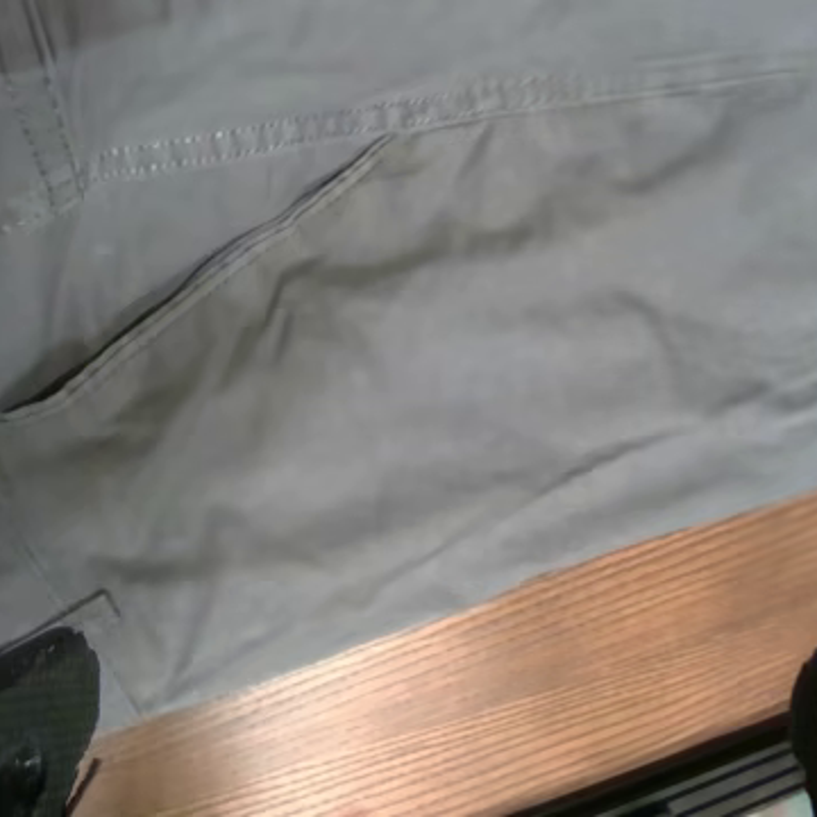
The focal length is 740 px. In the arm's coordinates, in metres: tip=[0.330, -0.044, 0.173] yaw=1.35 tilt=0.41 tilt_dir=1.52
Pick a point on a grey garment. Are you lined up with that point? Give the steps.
Grey garment: at (278, 314)
Spot straight below the gripper: (235, 318)
Error right in the picture ≈ 0.014 m
Error up in the picture ≈ 0.000 m
Picture right, in the arm's axes = (cos(yaw), sin(yaw)) = (cos(1.35), sin(1.35)) = (0.219, 0.976)
Picture up, in the arm's axes = (-sin(yaw), cos(yaw)) = (-0.976, 0.219)
Move = error right × picture right + error up × picture up = 0.014 × (0.219, 0.976) + 0.000 × (-0.976, 0.219) = (0.003, 0.014) m
Target = tip + move = (0.330, -0.044) + (0.003, 0.014) = (0.333, -0.030) m
Length of the move = √(0.003² + 0.014²) = 0.014 m
Lined up (within 0.02 m)? 0.014 < 0.02, so yes
